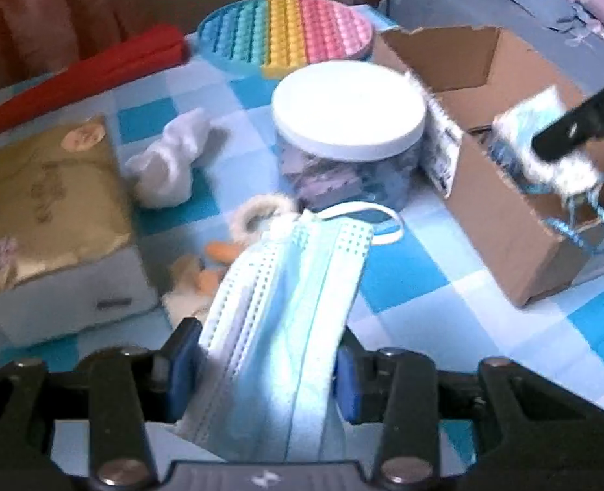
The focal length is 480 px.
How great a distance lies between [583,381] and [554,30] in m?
0.842

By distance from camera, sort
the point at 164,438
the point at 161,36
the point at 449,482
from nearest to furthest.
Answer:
the point at 449,482 < the point at 164,438 < the point at 161,36

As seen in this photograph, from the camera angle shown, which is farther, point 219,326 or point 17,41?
point 17,41

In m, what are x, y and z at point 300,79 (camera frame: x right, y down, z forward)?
(0.000, -0.110, 0.310)

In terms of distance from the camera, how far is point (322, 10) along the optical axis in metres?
0.532

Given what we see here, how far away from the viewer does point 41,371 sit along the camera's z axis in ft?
0.281

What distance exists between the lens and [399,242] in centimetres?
31.1

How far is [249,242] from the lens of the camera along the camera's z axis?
29.4cm

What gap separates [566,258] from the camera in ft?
0.794

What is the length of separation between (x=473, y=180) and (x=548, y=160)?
0.068m

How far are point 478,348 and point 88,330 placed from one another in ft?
0.739

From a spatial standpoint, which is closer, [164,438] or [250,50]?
[164,438]

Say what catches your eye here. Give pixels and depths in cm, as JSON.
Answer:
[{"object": "white-lidded jar", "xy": [349, 117], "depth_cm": 28.4}, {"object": "white sock", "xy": [173, 162], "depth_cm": 31.1}, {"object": "gold tissue box", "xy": [50, 208], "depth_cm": 24.4}, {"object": "checked tablecloth", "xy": [589, 318], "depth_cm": 26.6}, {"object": "pale blue face mask", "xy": [284, 299], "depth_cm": 13.5}]

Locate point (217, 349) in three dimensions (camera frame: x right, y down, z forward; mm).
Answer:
(-23, 29, 129)

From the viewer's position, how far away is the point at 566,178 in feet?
0.769

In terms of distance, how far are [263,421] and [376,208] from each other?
0.209 meters

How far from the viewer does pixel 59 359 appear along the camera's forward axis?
0.820ft

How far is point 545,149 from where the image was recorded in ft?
0.696
